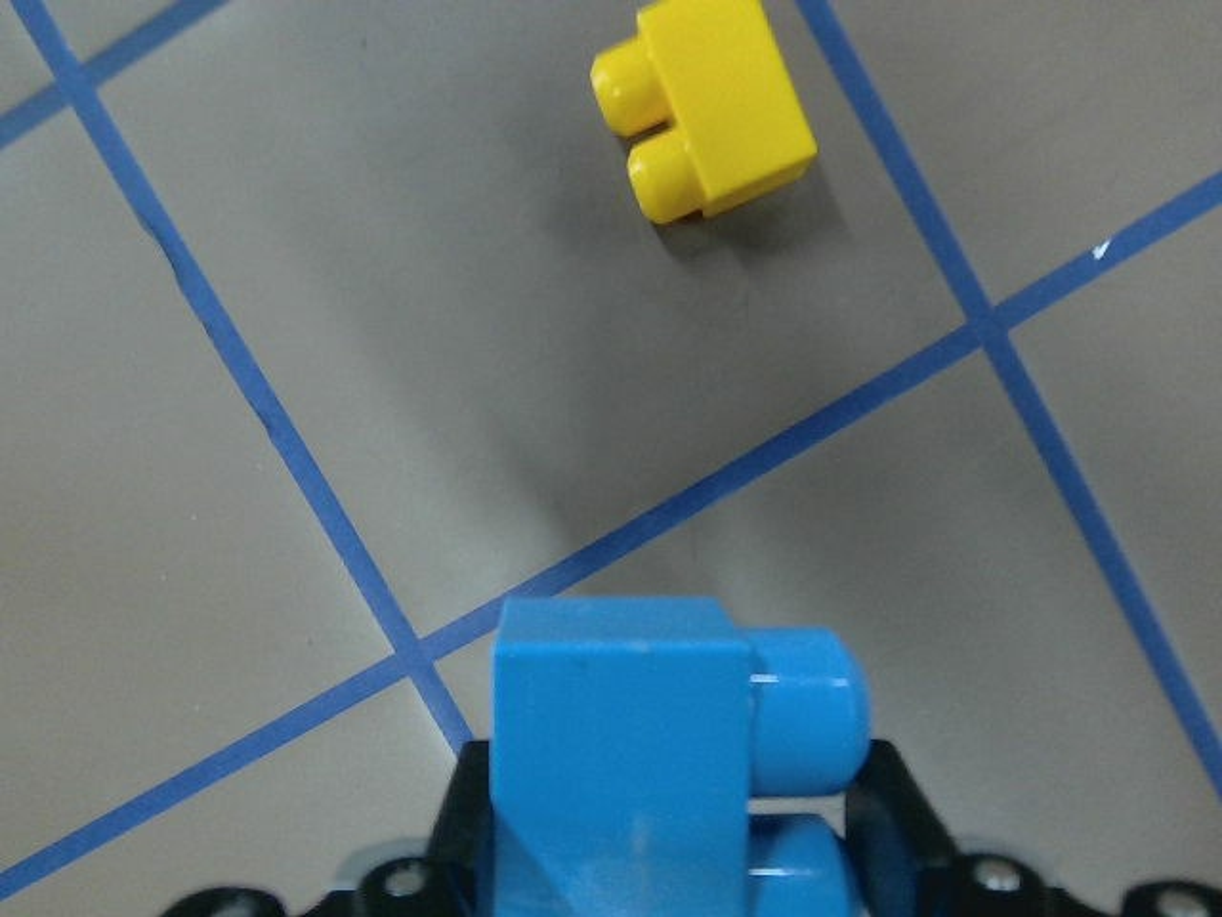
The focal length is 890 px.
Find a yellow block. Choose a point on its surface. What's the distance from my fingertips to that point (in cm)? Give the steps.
Where the fingertips would meet: pixel (684, 779), depth ≈ 16.0 cm
Yellow block: pixel (701, 67), depth ≈ 28.2 cm
Forward = object depth - fingertip depth = 28.2 - 16.0 = 12.2 cm
Right of the fingertips ≈ 1.5 cm
Down from the fingertips ≈ -18.3 cm
Distance = sqrt(forward^2 + right^2 + down^2) = sqrt(12.2^2 + 1.5^2 + (-18.3)^2) = 22.0 cm
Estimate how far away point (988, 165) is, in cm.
31.3
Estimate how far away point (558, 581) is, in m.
0.328
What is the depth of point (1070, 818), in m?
0.331
